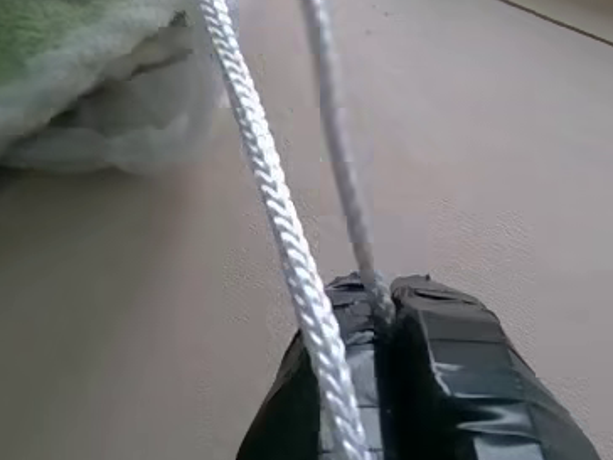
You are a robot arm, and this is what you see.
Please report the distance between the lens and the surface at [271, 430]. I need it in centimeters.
6.4 cm.
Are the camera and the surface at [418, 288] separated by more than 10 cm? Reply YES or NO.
NO.
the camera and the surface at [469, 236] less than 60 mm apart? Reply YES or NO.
NO.
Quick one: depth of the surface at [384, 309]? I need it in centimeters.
7.9 cm.
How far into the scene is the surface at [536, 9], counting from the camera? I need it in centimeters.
20.8 cm.
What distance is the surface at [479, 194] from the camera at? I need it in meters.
0.152 m.
